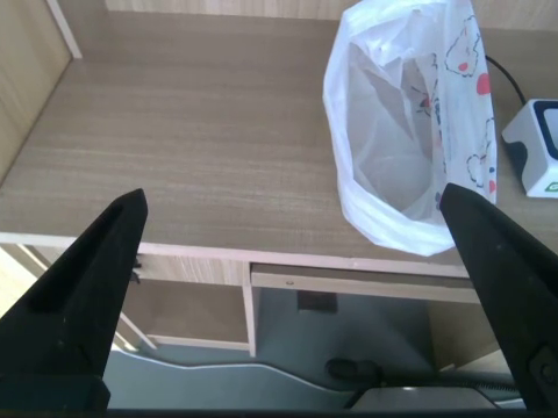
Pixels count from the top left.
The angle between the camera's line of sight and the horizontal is 56 deg.
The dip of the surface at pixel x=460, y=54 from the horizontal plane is 74 deg.
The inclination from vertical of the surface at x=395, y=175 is 77 deg.
